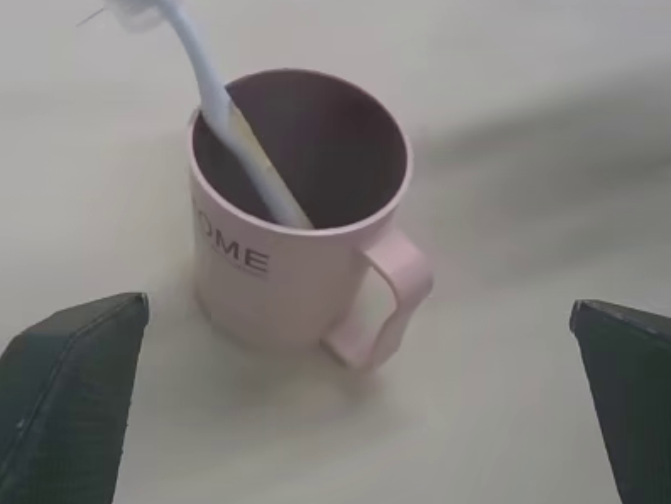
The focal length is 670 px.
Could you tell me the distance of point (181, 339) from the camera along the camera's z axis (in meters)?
0.287

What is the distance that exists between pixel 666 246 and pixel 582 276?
2.24 inches

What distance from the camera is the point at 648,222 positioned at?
35.9 centimetres

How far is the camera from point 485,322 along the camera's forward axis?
309 millimetres

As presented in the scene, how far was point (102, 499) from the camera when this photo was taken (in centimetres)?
7.9

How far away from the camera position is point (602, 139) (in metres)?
0.389

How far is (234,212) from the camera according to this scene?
0.709 feet

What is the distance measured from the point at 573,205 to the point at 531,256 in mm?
46

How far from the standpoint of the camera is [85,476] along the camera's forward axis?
7.3 centimetres

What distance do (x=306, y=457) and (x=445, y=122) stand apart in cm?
20.4

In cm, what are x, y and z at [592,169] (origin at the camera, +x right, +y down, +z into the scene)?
(14.2, -4.5, 37.4)

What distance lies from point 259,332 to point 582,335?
19.1cm

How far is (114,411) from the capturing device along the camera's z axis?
85mm

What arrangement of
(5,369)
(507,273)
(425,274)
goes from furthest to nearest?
(507,273)
(425,274)
(5,369)

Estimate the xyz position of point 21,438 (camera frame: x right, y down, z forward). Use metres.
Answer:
(-0.029, 0.017, 0.060)

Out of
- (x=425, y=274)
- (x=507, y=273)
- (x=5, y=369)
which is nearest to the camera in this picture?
(x=5, y=369)

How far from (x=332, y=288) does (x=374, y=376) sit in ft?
0.185

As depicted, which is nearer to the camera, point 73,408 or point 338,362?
point 73,408

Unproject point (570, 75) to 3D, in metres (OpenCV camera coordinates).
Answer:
(0.144, -0.108, 0.416)

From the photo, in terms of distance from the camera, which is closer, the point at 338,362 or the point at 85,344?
the point at 85,344

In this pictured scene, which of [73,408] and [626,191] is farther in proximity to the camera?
[626,191]

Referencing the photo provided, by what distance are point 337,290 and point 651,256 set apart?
0.609ft

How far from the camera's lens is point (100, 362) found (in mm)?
80
